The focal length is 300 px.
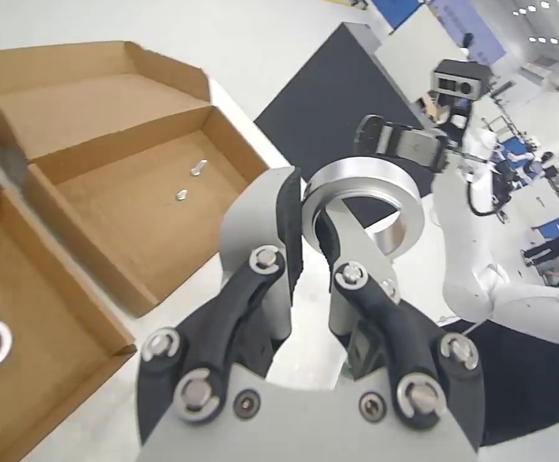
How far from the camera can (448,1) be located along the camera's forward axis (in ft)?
16.675

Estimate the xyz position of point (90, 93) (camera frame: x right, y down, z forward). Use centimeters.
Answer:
(-31.3, -22.6, 48.1)

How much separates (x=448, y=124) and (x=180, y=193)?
43.2 centimetres

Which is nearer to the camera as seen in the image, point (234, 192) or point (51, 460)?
point (51, 460)

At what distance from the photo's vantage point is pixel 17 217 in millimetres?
317

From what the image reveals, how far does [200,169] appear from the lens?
555 millimetres

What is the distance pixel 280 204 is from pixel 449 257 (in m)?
0.581

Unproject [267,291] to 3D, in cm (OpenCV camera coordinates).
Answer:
(-0.3, 1.7, 8.9)

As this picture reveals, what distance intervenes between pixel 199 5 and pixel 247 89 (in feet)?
2.621

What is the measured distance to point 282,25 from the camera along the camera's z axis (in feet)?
9.663

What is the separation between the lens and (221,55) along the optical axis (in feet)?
6.642

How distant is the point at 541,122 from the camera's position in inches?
200.34

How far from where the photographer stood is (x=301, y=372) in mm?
506

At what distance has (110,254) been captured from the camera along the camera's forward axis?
13.55 inches

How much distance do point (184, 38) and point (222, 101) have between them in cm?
160.4

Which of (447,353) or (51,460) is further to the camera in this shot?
(51,460)

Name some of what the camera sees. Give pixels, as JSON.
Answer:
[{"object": "thick metal ring", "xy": [365, 205]}]

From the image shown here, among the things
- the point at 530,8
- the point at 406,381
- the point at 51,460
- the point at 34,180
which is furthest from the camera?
the point at 530,8
